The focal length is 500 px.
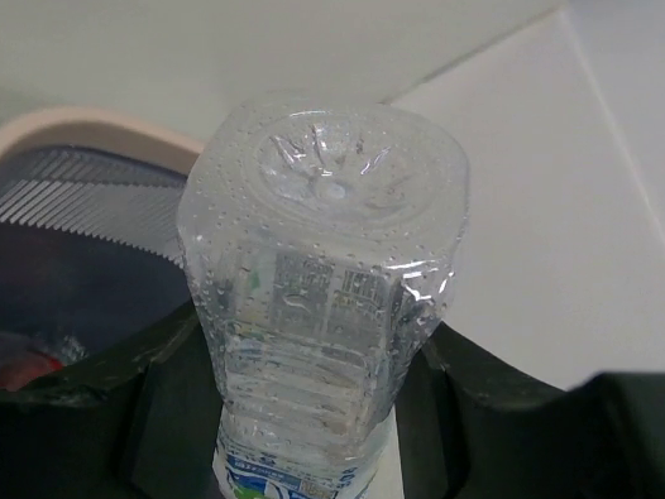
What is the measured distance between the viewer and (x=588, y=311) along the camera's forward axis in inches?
25.73

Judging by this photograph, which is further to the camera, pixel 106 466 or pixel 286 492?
pixel 286 492

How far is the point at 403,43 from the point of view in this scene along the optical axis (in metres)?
0.609

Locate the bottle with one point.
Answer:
(324, 311)

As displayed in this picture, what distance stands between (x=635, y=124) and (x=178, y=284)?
1.898 feet

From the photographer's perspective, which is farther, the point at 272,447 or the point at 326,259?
the point at 272,447

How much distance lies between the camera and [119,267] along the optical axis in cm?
37.9

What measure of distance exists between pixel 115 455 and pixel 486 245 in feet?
2.275

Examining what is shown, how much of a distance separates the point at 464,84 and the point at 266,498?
2.259 ft

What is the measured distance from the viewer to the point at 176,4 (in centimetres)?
40.9

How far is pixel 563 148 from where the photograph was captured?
659 mm

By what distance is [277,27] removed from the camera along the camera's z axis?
48.9 centimetres

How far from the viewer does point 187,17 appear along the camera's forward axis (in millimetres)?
430

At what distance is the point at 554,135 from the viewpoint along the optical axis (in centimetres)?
66.3

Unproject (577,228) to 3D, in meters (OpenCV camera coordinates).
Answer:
(0.324, -0.029, 0.655)

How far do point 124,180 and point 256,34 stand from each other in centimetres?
27.0

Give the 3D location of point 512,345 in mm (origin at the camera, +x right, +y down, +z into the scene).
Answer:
(254, 135, 702)

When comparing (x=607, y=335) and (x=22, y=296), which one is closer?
(x=22, y=296)
